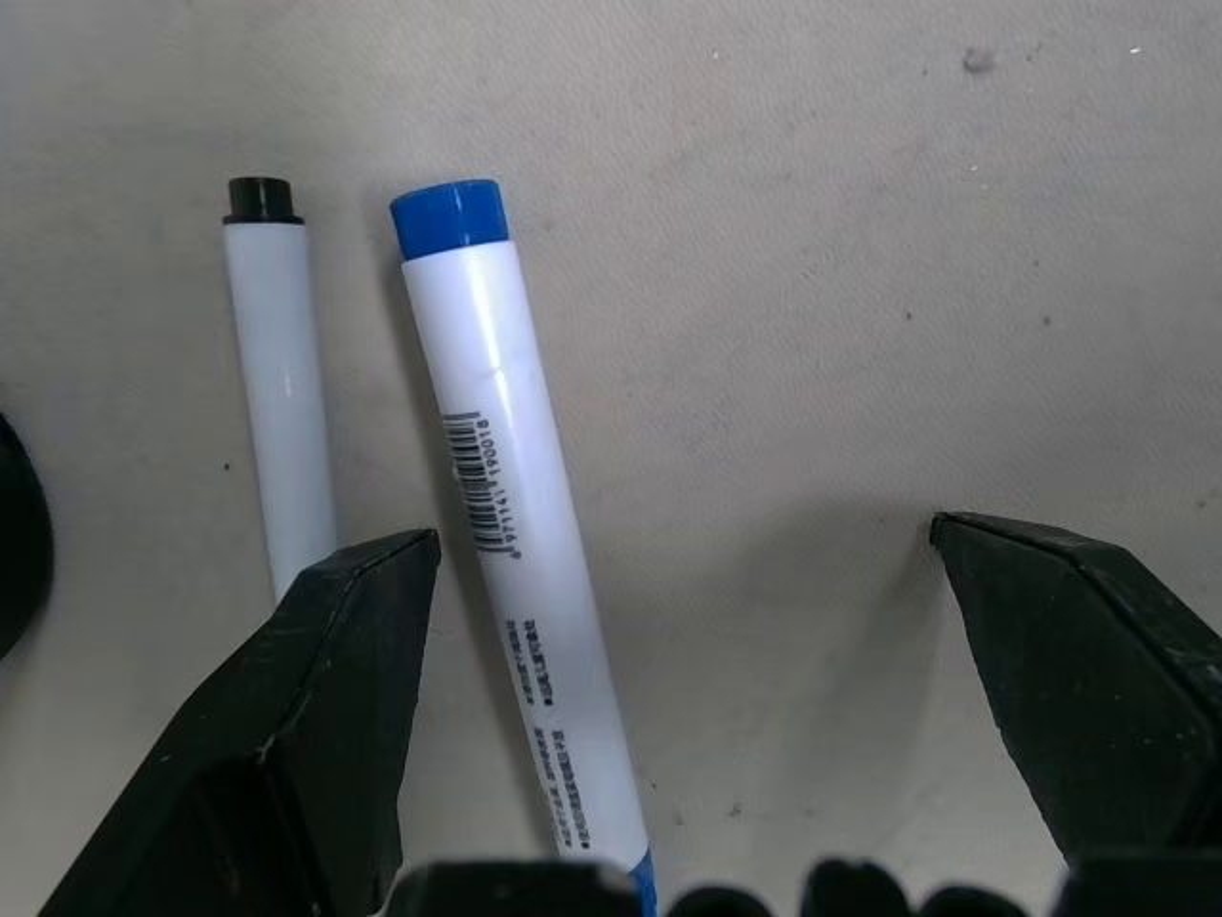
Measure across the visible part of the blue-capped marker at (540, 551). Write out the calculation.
Actual span ≈ 1.4 cm
Endpoints: (482, 566), (582, 541)
Apparent span = √((582 − 482)² + (566 − 541)²) = 103 px
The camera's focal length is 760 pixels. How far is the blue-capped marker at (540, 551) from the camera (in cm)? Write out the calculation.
Depth = focal length × actual span / apparent span = 760 × 1.4 / 103 = 10.3 cm
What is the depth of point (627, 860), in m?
0.111
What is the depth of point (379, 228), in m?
0.095
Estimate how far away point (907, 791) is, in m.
0.118
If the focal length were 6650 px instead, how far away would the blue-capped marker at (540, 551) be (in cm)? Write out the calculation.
Depth = focal length × actual span / apparent span = 6650 × 1.4 / 103 = 90.4 cm
